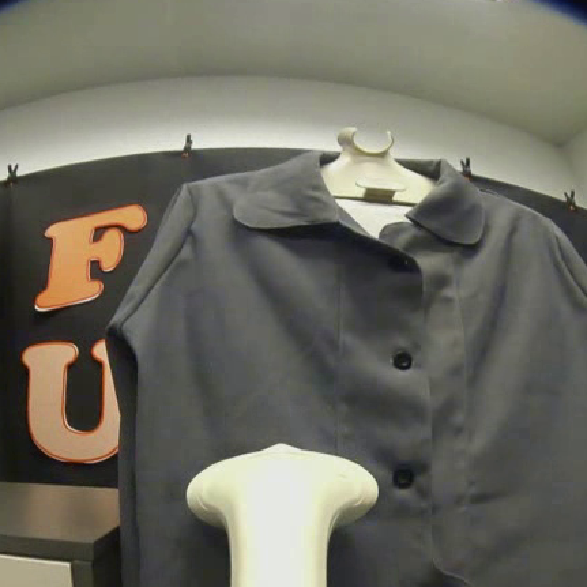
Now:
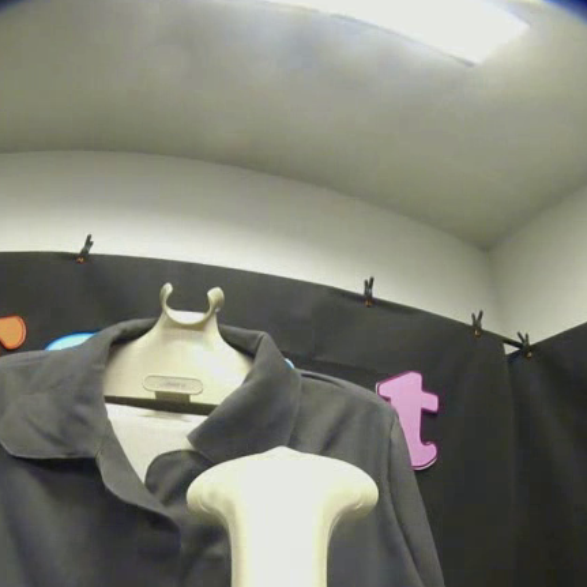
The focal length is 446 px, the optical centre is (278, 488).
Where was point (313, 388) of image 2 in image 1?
[487, 197]
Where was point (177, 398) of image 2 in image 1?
[384, 194]
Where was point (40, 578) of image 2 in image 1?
[296, 318]
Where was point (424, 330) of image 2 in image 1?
[528, 203]
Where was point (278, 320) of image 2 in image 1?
hidden
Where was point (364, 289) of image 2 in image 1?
[465, 168]
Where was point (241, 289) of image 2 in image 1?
hidden
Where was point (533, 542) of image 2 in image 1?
out of view
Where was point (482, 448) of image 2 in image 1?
out of view
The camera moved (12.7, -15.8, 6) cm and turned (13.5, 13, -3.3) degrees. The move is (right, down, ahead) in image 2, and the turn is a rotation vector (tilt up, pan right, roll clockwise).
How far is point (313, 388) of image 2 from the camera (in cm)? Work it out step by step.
In image 1: (487, 197)
Lens distortion: too large to triangulate
Estimated depth ≈ 42.5 cm
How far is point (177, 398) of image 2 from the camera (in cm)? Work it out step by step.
In image 1: (384, 194)
Lens distortion: too large to triangulate
Estimated depth ≈ 38.9 cm
